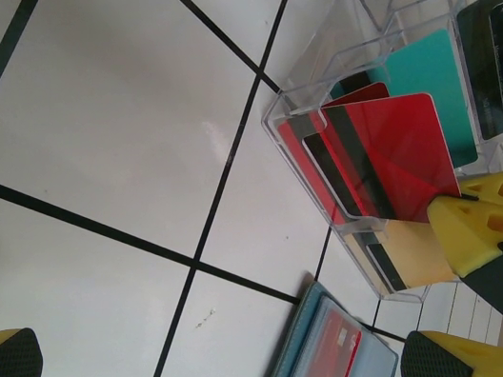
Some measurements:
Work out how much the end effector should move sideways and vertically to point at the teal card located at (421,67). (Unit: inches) right: 3.7in, up: 2.2in
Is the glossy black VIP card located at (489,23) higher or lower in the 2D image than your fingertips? higher
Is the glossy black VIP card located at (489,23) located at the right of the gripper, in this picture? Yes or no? yes
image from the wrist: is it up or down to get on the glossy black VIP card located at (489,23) up
